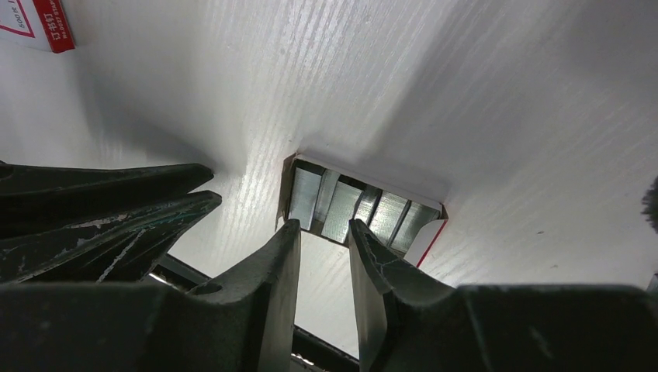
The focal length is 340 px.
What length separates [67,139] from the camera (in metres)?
0.20

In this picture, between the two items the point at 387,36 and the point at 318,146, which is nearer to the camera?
the point at 387,36

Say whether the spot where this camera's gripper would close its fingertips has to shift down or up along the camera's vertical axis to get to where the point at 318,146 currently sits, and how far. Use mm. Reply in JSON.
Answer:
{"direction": "up", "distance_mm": 35}

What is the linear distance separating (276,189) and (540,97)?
0.383ft

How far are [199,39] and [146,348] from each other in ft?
0.43

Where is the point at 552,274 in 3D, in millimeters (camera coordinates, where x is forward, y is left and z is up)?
(147, -99, -39)

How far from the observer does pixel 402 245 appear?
0.513 ft

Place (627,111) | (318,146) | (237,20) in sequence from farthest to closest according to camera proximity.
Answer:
(318,146) → (237,20) → (627,111)

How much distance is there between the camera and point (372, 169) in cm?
14.5

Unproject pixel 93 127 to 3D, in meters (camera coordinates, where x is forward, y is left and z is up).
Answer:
(0.187, 0.132, 0.034)

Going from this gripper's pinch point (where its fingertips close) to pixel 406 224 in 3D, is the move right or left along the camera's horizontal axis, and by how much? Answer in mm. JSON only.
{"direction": "right", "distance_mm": 37}

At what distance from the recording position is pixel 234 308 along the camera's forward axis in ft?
0.14

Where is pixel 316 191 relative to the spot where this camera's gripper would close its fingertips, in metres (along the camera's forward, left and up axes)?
(0.004, 0.003, 0.015)

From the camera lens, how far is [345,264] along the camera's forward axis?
0.19 m

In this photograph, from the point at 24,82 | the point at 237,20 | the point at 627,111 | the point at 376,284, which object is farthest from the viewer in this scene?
the point at 24,82

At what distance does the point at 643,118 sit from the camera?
0.10 m

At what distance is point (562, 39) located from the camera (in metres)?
0.10

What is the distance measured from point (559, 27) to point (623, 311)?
9.3 cm

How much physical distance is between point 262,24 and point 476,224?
0.386 ft

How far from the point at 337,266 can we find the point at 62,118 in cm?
18.0

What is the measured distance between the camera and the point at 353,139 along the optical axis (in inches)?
5.43

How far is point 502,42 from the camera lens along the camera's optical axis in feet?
0.33

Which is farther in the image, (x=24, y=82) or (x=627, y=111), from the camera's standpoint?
(x=24, y=82)

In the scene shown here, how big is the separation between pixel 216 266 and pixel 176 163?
0.284 ft

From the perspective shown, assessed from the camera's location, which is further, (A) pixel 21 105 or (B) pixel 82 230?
(A) pixel 21 105

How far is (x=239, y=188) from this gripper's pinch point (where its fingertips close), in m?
0.06

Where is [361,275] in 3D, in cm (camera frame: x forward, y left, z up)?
(9.6, -1.0, -2.5)
